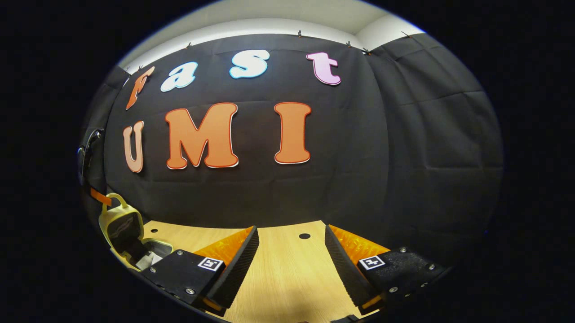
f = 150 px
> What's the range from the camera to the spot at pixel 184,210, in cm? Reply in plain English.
The spot at pixel 184,210 lies at roughly 54.0 cm from the camera.
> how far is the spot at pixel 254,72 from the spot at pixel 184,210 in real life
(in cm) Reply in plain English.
From the spot at pixel 184,210 to the spot at pixel 254,72 it is 82.4 cm.
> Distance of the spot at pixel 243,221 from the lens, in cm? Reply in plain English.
The spot at pixel 243,221 is at a depth of 62.3 cm.
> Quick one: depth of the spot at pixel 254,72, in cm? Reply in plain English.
Seen from the camera, the spot at pixel 254,72 lies at a depth of 51.6 cm.
